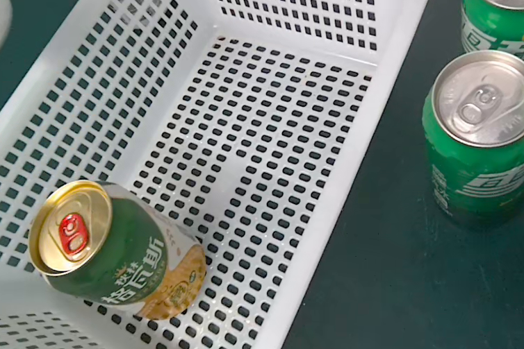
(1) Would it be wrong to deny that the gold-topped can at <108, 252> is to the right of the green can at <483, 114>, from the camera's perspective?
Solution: no
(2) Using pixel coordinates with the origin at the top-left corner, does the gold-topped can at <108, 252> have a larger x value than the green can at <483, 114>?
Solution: no
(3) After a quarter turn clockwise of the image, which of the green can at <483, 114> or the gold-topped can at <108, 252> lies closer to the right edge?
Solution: the green can
